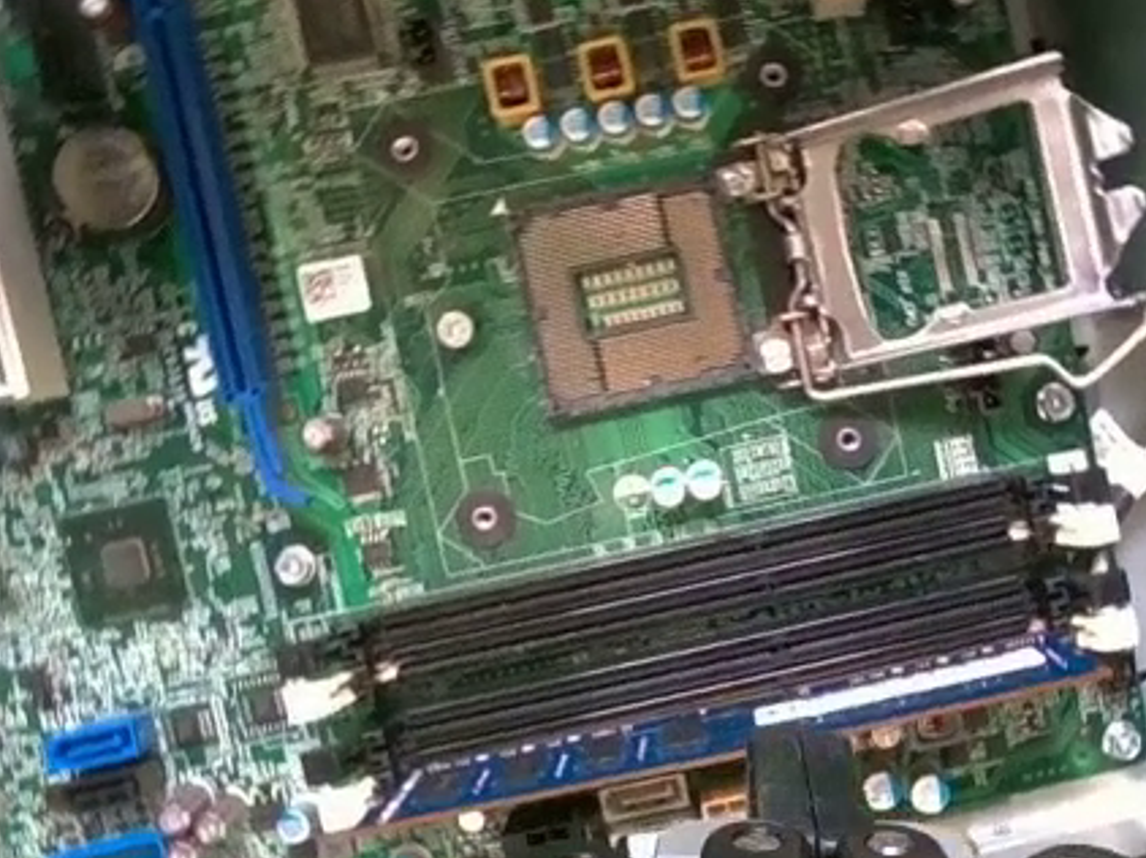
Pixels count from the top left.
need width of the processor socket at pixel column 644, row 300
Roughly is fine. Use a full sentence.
The processor socket at pixel column 644, row 300 is roughly 4 cm across.

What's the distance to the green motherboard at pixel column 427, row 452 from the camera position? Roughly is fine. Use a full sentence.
Looking through the camera, the green motherboard at pixel column 427, row 452 is about 21 cm away.

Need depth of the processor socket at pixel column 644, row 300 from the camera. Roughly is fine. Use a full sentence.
Relative to the camera, the processor socket at pixel column 644, row 300 sits at a depth of 21 cm.

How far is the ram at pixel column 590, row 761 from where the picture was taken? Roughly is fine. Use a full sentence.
From the viewpoint of this photo, the ram at pixel column 590, row 761 is 20 cm away.

